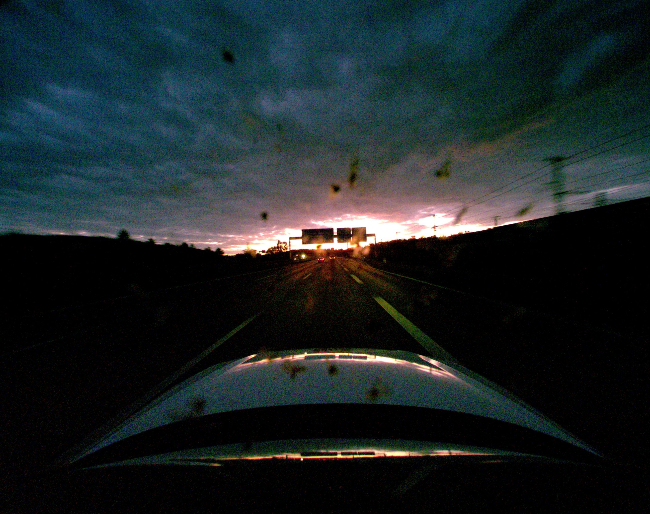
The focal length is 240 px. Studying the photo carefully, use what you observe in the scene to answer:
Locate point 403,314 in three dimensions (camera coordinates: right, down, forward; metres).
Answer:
(1.94, 1.53, 6.44)

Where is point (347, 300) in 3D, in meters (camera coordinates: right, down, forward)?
(0.64, 1.58, 8.77)

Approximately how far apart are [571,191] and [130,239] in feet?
269

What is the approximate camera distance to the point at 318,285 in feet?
44.3

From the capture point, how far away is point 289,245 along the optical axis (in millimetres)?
69036

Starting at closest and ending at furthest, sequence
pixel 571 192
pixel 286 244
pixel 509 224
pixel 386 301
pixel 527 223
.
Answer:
pixel 386 301 < pixel 527 223 < pixel 509 224 < pixel 571 192 < pixel 286 244

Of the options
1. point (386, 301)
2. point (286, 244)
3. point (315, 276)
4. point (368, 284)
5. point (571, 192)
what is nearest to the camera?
point (386, 301)

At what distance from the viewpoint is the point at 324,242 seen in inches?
2703

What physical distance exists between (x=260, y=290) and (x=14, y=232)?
51434mm

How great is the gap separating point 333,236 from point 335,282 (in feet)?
178

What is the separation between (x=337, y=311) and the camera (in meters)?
6.91

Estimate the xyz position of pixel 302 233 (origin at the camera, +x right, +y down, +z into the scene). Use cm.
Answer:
(-775, -626, 6843)

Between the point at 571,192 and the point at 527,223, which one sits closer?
the point at 527,223

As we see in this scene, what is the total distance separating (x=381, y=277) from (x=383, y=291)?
259 inches

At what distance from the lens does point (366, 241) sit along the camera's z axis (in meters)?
68.6

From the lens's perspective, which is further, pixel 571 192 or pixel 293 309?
pixel 571 192

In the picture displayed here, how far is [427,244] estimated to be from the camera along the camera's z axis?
51191 mm

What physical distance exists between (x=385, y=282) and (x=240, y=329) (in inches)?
409

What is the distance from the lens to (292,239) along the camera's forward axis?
6923cm

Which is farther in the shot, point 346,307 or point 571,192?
point 571,192

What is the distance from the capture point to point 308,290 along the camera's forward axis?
1171cm

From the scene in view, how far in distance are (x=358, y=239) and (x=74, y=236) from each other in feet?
198

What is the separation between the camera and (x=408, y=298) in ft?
28.6
